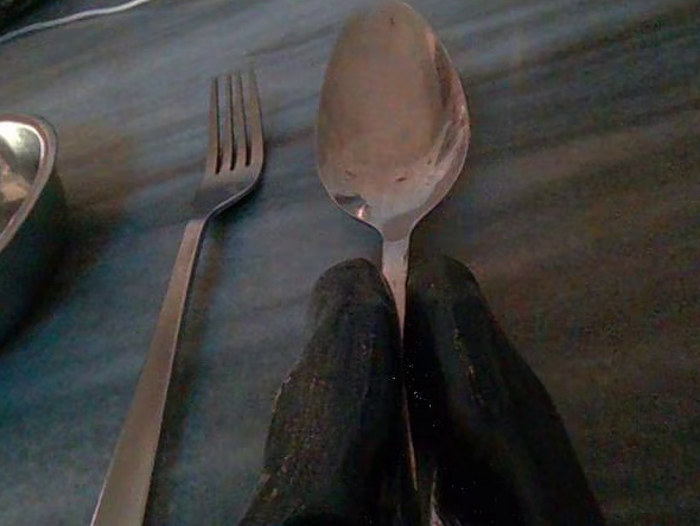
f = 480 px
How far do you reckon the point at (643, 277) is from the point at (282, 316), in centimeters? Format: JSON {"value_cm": 7.9}
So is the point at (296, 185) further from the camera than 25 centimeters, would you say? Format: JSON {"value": false}
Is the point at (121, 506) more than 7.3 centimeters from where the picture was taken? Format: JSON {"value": true}
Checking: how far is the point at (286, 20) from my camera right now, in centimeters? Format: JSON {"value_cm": 23.0}
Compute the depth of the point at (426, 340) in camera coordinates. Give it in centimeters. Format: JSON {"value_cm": 7.6}
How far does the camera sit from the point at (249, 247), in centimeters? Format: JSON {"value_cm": 13.4}
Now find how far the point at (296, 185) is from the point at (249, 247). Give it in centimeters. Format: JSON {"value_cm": 2.4}
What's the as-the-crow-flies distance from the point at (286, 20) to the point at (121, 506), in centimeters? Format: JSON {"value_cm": 21.4}
